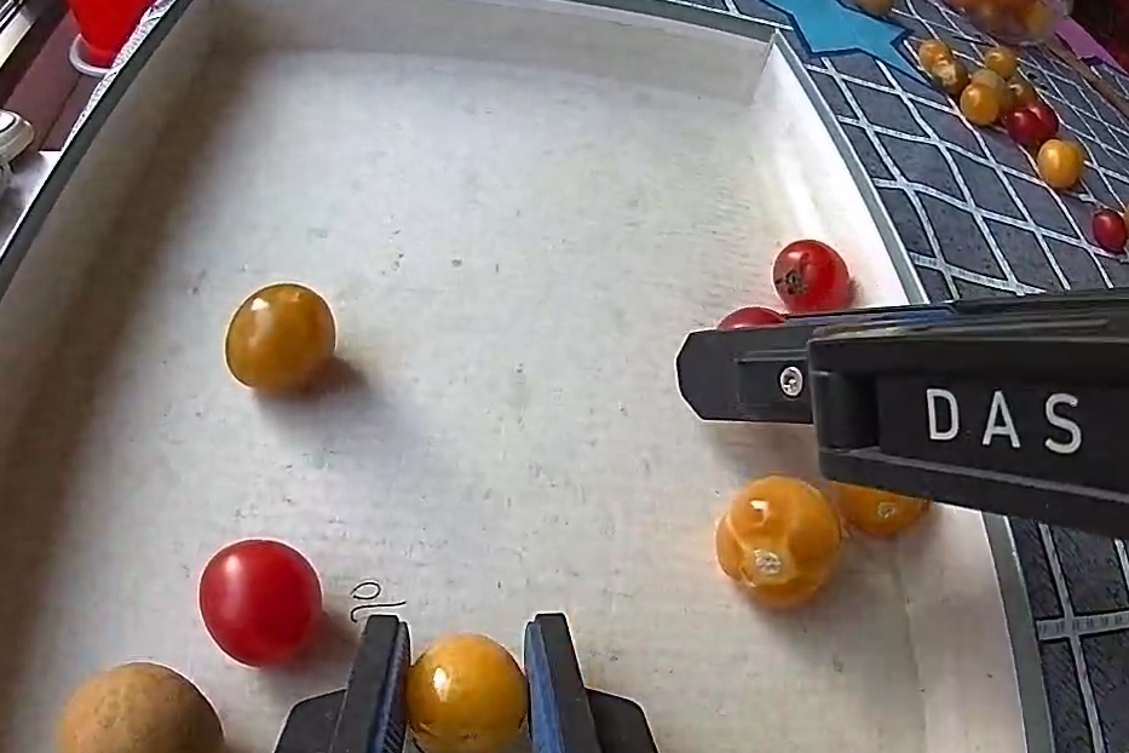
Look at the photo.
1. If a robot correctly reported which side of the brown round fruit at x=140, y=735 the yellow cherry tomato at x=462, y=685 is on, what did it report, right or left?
Right.
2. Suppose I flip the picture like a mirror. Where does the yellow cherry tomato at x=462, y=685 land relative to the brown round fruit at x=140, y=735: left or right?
Left.
